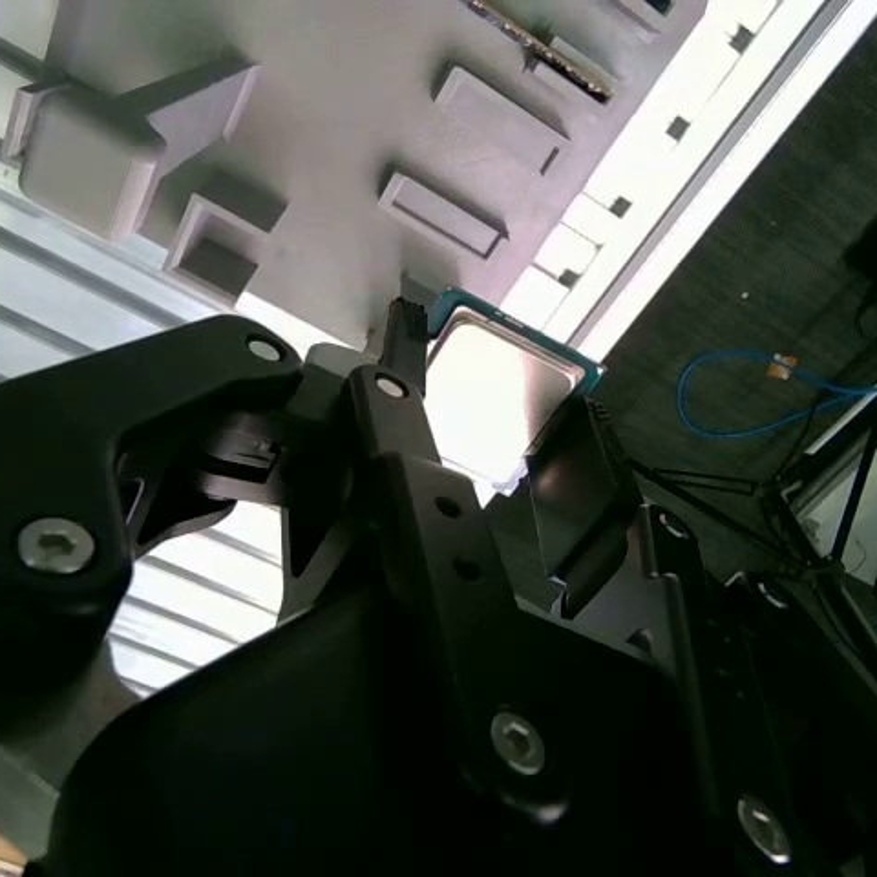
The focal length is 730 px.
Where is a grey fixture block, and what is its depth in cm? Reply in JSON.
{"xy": [525, 137], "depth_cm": 29.9}
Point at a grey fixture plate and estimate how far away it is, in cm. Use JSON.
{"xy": [342, 114], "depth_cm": 30.1}
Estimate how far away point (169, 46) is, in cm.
28.8
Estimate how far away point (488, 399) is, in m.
0.158
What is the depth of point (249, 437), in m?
0.108
